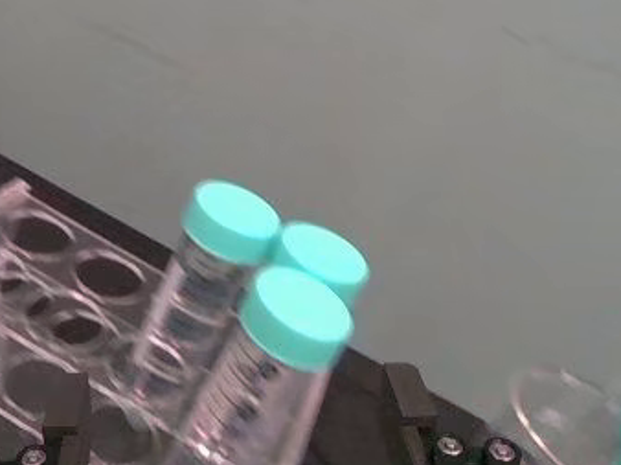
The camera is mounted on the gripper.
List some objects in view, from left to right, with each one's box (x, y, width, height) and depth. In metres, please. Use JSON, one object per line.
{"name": "centrifuge tube with teal cap", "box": [123, 180, 158, 223], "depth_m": 0.253}
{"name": "centrifuge tube with teal cap", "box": [270, 221, 99, 86], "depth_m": 0.256}

